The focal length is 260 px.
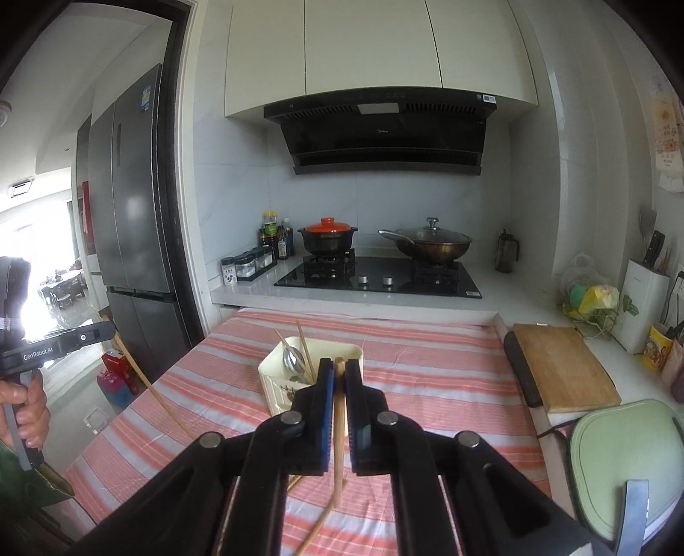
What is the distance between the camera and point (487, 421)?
40.6cm

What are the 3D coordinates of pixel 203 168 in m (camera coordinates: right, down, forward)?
(-0.516, -0.490, 0.828)

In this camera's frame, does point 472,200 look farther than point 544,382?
Yes

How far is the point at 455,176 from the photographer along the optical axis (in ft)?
3.538

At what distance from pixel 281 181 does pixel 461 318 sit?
1129mm

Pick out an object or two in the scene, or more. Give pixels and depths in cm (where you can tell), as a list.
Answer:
- green board (624, 466)
- wok (432, 244): 85.5 cm
- fridge (133, 214): 87.9 cm
- wooden cutting board (560, 364)
- red-lidded pot (327, 235): 101.1 cm

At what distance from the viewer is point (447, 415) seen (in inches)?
17.29

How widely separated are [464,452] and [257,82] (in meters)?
1.223

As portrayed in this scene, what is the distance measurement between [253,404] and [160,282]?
81.5cm

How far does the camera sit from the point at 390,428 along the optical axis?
76 mm

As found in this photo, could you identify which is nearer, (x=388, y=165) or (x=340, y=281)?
(x=340, y=281)

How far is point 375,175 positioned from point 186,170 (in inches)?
33.87

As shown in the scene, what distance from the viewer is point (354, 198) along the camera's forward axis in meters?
1.258

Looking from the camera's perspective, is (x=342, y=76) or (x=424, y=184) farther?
(x=424, y=184)

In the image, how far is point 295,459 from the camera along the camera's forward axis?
0.070 m

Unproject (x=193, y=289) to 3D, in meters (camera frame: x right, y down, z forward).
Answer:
(-0.553, -0.023, 0.901)

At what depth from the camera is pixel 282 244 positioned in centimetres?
131.8

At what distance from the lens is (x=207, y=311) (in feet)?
3.138
